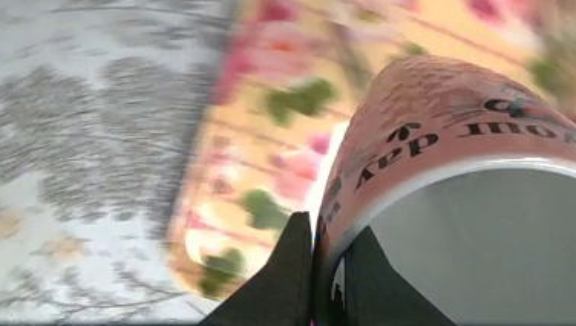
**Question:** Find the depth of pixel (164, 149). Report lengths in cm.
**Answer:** Maybe 32.7 centimetres.

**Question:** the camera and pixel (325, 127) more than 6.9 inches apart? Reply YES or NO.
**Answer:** YES.

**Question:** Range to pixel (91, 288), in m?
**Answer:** Around 0.333 metres.

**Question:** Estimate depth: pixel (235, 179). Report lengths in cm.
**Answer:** It's about 33.1 centimetres away.

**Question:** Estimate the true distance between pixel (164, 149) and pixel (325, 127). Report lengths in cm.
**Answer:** Straight line: 8.0 centimetres.

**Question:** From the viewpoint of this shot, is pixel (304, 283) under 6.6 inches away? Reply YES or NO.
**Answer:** YES.

